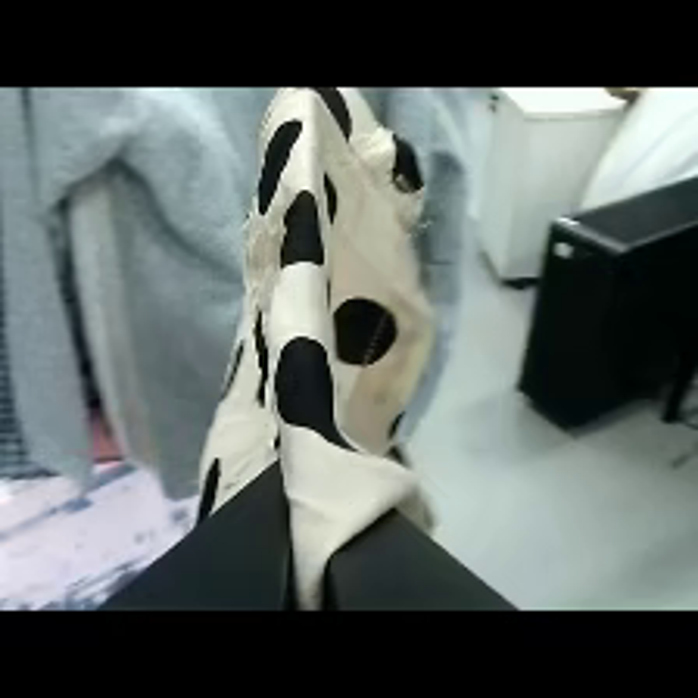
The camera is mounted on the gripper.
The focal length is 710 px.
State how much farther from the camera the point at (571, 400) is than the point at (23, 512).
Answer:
1.32 m
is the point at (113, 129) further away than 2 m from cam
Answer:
No
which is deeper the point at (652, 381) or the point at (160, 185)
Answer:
The point at (652, 381)
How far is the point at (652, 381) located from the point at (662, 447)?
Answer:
0.21 m
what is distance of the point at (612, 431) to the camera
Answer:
2.19 m
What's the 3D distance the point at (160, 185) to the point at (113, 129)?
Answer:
0.06 m
